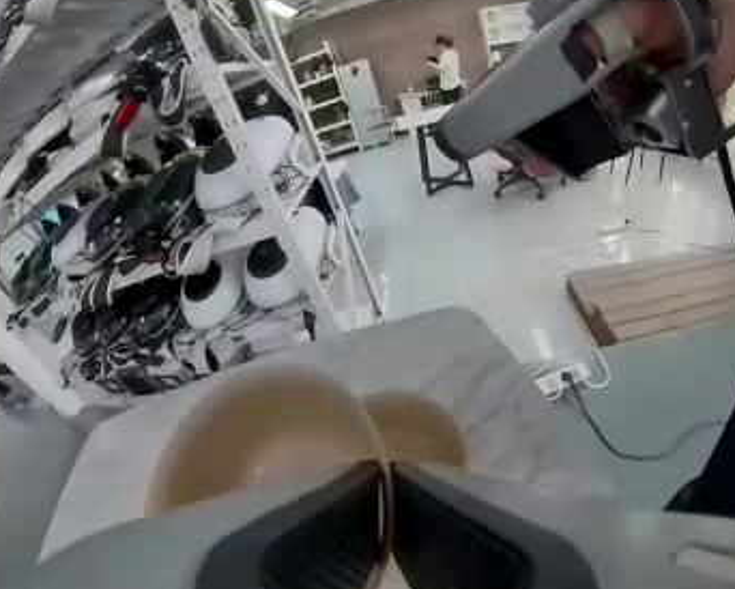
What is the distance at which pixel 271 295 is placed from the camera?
1.088m

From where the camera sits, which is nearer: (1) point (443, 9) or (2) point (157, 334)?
(2) point (157, 334)

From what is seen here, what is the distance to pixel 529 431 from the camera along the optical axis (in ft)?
0.797

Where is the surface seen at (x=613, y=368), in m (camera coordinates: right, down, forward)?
(0.914, 0.274, 1.008)

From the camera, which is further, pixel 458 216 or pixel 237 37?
pixel 458 216

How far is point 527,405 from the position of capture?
0.860 ft

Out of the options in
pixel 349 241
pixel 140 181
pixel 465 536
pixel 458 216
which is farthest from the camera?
pixel 458 216

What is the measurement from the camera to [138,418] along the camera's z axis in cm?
42.4

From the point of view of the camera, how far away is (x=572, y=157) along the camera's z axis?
0.543 ft

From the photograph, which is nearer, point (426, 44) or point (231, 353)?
point (231, 353)

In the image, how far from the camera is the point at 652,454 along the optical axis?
74.6 cm

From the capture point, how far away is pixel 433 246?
8.269ft

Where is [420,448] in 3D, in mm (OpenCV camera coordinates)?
(43, 126, 248)

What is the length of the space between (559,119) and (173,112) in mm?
810

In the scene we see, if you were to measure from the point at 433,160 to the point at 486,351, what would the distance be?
13.451ft

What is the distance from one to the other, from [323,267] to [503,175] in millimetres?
2620

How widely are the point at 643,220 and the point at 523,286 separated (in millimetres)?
1266

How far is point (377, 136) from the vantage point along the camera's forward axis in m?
5.641

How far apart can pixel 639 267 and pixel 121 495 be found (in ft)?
7.014

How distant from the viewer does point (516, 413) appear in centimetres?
25.9

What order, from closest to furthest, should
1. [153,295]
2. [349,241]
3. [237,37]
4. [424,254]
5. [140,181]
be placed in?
[237,37] < [140,181] < [153,295] < [349,241] < [424,254]

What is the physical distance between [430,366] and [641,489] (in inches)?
38.00

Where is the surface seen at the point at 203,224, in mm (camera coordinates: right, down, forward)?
(-544, -232, 1005)
